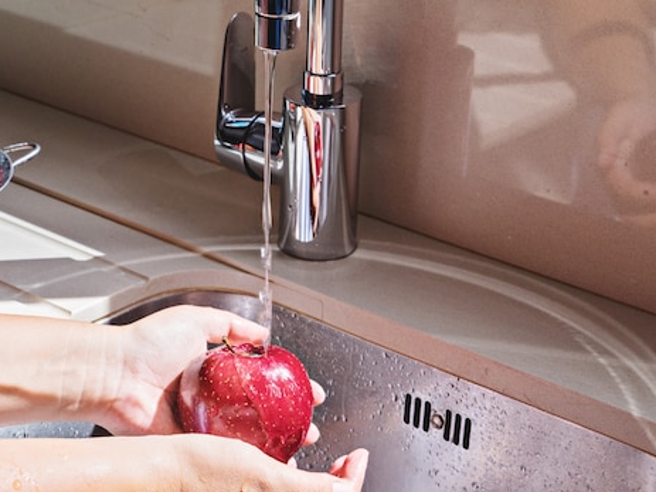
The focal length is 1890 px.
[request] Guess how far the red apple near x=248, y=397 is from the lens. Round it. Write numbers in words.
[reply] one hundred eight centimetres
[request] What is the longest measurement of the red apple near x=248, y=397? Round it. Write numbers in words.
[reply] eight centimetres
